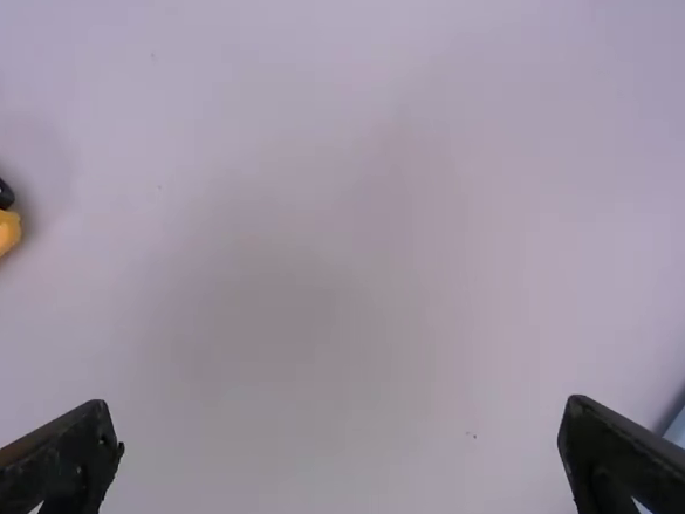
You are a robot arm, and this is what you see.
how far apart the surface at <135, 378> and the surface at <69, 104>
Options: 358 mm | 112 mm | 200 mm | 640 mm

112 mm

does the camera sit more than 92 mm from the surface at <398, 166>
Options: Yes | No

Yes

Which sits closer to the camera, the surface at <383, 438> or the surface at <135, 378>, in this frame?
Options: the surface at <383, 438> | the surface at <135, 378>

the surface at <135, 378>

Give the depth of the surface at <254, 440> relative to the camera.
Options: 205 mm | 584 mm | 985 mm | 346 mm

205 mm

